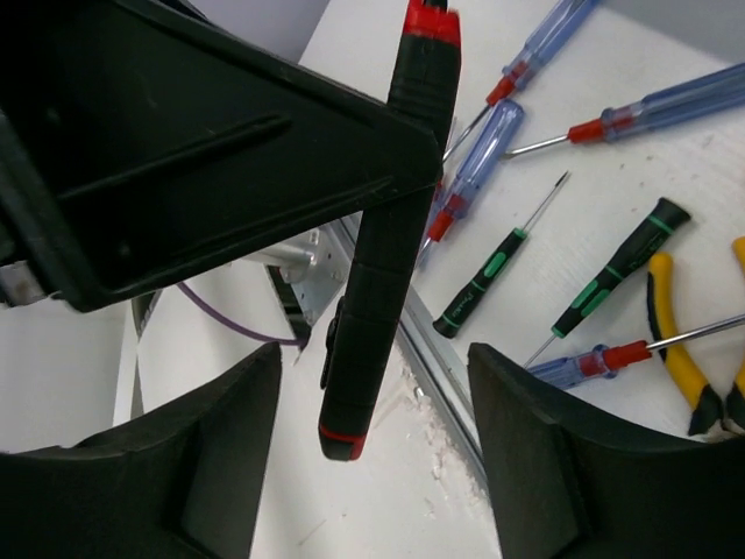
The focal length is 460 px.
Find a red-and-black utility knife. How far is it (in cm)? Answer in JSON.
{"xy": [423, 92], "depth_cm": 10.3}
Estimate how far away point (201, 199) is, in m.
0.10
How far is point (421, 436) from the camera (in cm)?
36.0
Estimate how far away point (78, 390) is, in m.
2.25
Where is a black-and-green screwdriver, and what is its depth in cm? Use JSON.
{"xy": [461, 308], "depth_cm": 34.3}
